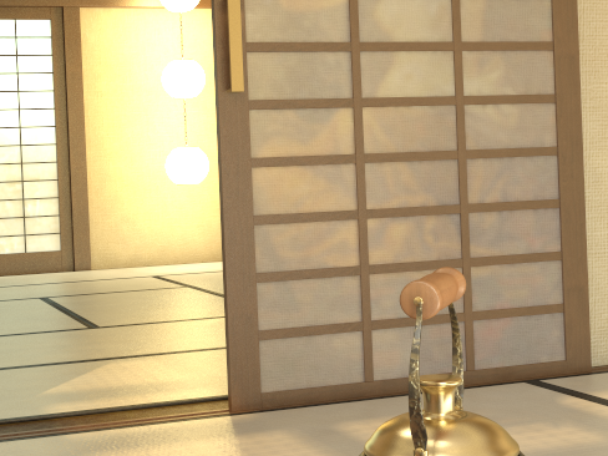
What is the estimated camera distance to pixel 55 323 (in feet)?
18.8

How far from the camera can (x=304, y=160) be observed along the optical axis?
3.51 metres

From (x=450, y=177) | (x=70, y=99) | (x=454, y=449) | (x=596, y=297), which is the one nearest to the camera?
(x=454, y=449)

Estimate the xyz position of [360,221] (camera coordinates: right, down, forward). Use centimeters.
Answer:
(18, -2, 358)

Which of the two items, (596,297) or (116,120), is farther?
(116,120)

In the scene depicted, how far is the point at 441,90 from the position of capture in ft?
12.1

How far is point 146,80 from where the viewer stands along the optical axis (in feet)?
30.9

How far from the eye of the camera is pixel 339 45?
354 centimetres

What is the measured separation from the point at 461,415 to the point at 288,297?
258cm

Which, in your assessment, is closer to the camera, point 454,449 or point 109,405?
point 454,449

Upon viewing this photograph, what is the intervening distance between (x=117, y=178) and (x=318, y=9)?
607cm

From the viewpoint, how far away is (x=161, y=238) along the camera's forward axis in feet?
31.2

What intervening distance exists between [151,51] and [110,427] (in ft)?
21.6

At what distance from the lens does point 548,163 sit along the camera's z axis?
12.6 ft

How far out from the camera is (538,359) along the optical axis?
3860mm

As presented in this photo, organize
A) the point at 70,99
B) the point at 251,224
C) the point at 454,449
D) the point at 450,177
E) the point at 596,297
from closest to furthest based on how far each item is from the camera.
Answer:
the point at 454,449 → the point at 251,224 → the point at 450,177 → the point at 596,297 → the point at 70,99

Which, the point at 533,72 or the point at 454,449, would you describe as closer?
the point at 454,449

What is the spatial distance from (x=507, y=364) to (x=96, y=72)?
20.4ft

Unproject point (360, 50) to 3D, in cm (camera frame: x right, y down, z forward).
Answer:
(18, -57, 357)

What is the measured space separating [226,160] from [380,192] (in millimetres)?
541

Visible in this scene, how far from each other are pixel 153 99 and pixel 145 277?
187 centimetres

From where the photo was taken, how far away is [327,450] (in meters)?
2.92

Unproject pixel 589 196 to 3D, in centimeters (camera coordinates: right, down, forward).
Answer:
(102, -12, 404)
